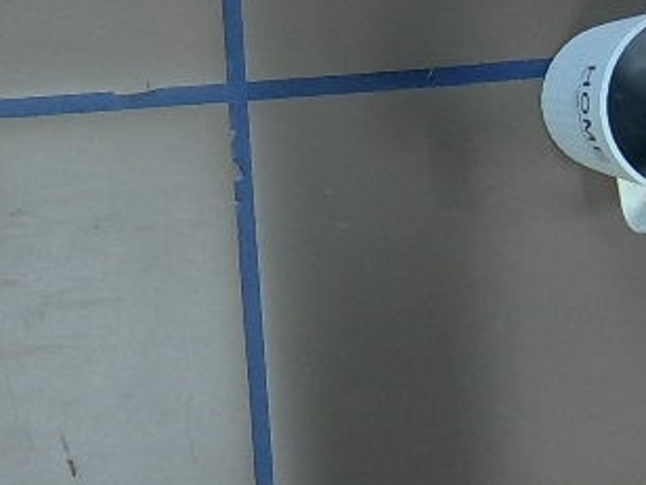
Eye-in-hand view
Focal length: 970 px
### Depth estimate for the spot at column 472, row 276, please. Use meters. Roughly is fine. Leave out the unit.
0.53

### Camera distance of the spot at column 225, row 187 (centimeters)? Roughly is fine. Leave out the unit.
51

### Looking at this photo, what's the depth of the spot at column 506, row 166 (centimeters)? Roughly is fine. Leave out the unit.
52

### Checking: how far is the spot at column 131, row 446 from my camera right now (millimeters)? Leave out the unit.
526

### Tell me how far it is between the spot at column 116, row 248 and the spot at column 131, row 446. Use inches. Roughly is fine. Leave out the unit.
4

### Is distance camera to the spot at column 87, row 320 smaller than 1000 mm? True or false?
true

